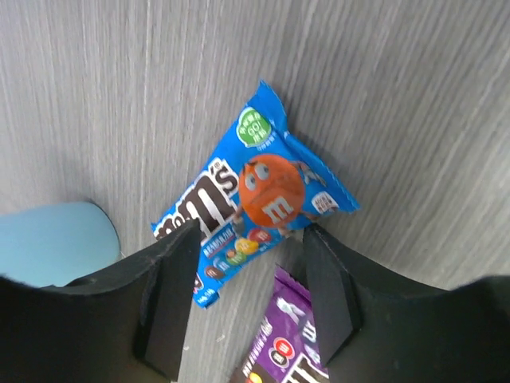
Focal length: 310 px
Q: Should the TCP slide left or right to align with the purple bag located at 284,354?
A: right
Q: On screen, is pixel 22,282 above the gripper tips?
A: no
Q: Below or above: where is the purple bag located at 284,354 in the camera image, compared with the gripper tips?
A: below
